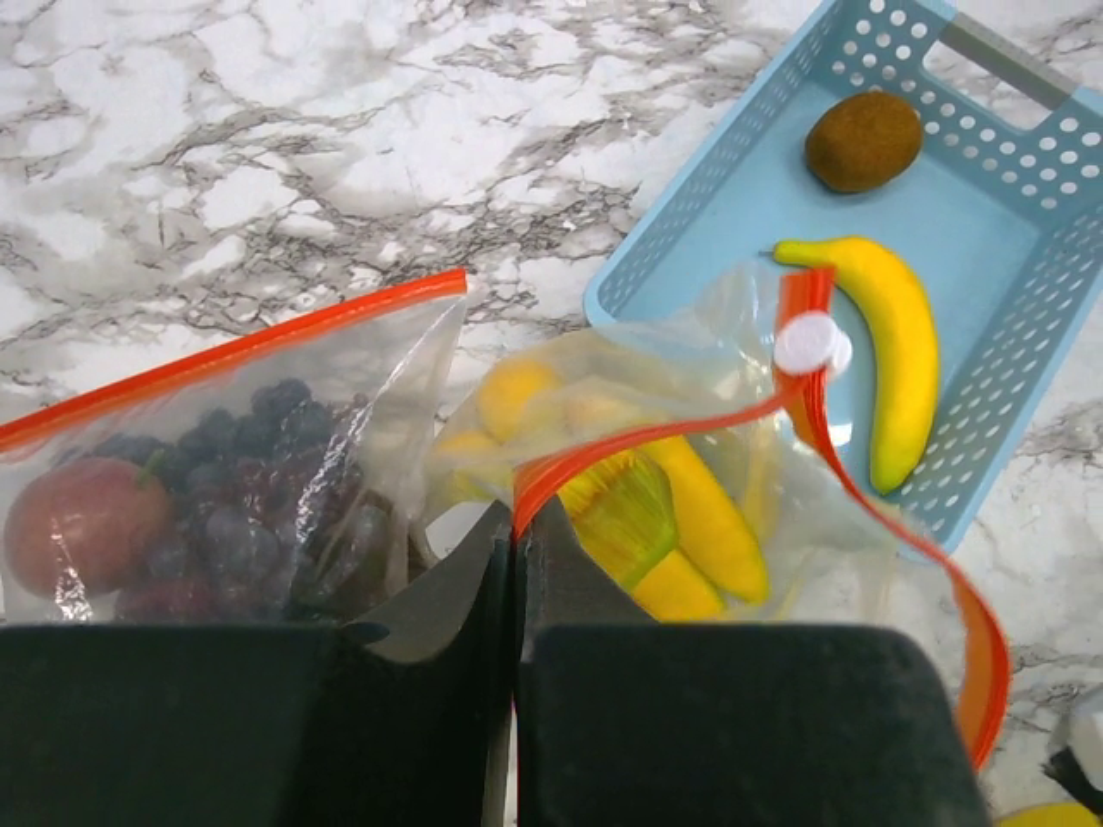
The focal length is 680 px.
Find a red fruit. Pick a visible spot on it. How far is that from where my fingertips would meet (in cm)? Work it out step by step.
Where the fingertips would meet: pixel (524, 507), depth ≈ 14.9 cm
Red fruit: pixel (87, 521), depth ≈ 26.7 cm
Ahead = object depth - fingertip depth = 26.7 - 14.9 = 11.8 cm
Right of the fingertips ≈ -18.1 cm
Down from the fingertips ≈ 2.1 cm
Straight-line distance = √(ahead² + right² + down²) = √(11.8² + (-18.1)² + 2.1²) = 21.7 cm
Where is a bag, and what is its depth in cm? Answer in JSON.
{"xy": [238, 481], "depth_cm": 28.0}
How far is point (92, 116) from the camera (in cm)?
42.1
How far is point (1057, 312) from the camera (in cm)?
35.8
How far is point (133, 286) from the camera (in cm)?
39.3
